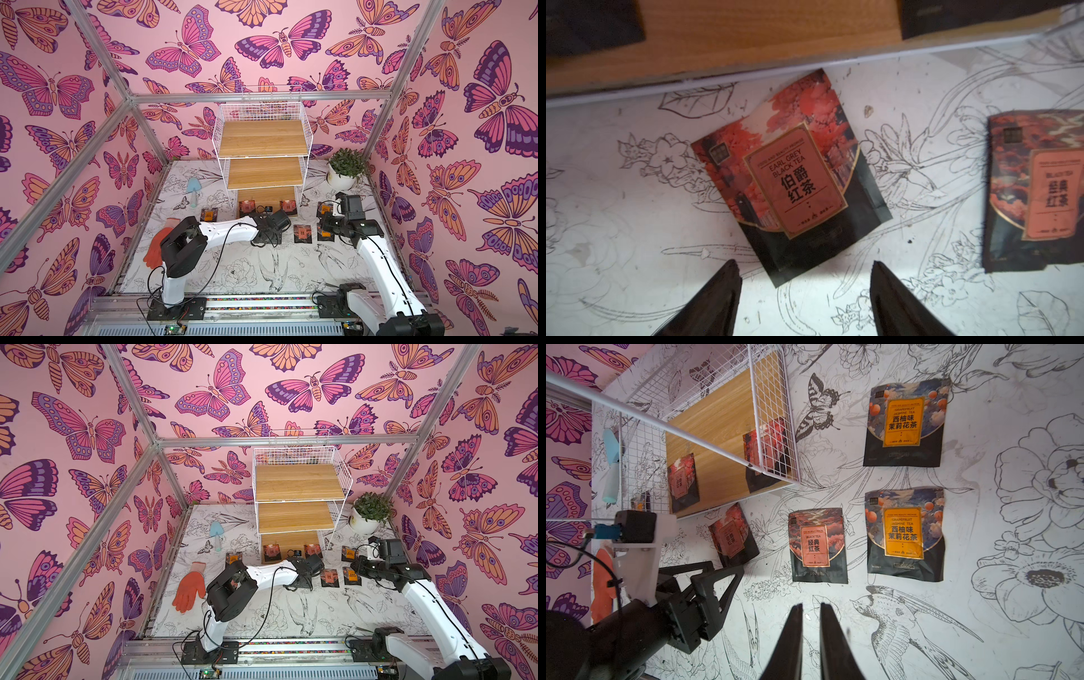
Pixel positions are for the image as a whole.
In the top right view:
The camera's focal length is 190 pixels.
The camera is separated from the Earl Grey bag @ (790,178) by 102 millimeters.
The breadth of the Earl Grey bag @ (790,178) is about 77 millimeters.
